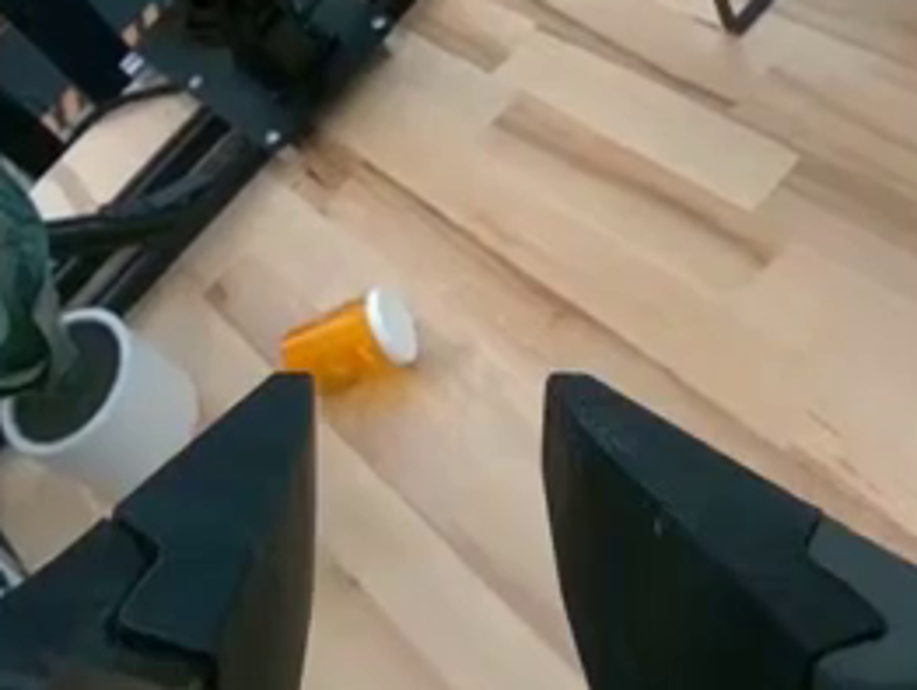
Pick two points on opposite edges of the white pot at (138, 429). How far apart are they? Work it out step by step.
True size ≈ 8.8 cm
Edge pixels: (61, 470), (151, 345)
Size in pixels = √((151 − 61)² + (470 − 345)²) = 154 px
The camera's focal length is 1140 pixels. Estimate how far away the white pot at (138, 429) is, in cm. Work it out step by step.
Depth = focal length × true size ÷ size in pixels = 1140 × 8.8 ÷ 154 = 65.1 cm
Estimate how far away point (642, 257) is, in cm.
60.8
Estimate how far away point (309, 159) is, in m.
0.78
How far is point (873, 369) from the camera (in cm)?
51.9
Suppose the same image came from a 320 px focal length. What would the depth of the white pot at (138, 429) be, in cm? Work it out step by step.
Depth = focal length × true size ÷ size in pixels = 320 × 8.8 ÷ 154 = 18.3 cm
